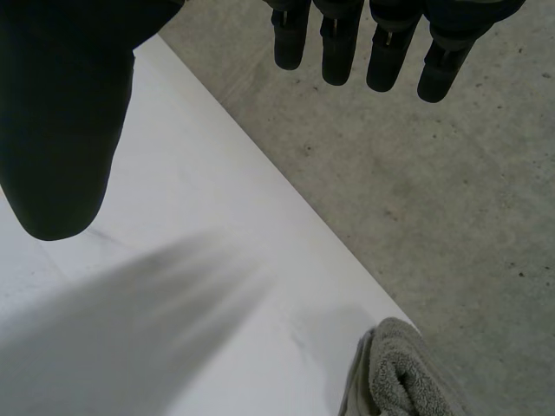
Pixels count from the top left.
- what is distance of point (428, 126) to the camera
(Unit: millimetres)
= 619
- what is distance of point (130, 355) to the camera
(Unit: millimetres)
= 199
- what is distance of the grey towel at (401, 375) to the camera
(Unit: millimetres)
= 295
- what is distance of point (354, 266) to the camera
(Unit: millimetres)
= 644
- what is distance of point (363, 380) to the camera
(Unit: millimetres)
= 334
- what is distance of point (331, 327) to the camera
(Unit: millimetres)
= 402
